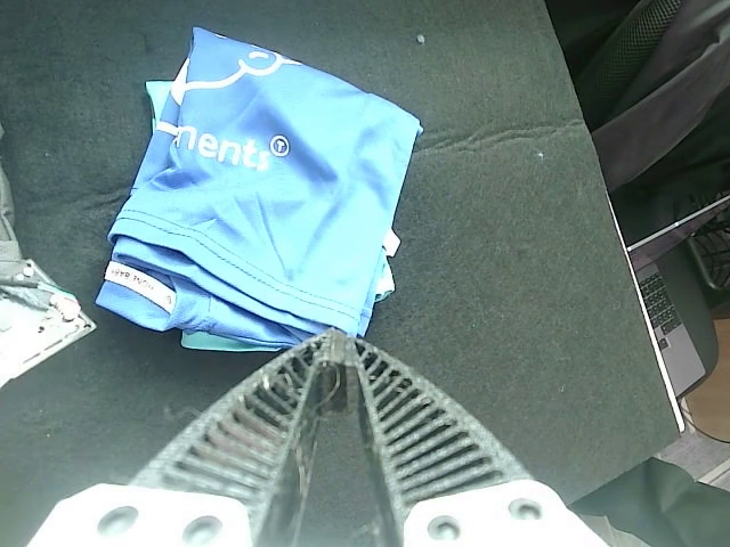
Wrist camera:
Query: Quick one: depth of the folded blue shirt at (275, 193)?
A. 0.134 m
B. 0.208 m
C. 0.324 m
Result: C.
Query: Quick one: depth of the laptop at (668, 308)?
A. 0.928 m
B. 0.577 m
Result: A.
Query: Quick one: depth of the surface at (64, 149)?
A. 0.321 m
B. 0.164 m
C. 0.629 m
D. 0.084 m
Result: A.
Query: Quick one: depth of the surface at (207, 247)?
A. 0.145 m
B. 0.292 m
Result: B.
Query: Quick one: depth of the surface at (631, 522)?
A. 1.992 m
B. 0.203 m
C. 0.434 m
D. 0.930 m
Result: D.
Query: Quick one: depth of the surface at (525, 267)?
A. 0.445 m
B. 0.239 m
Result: A.
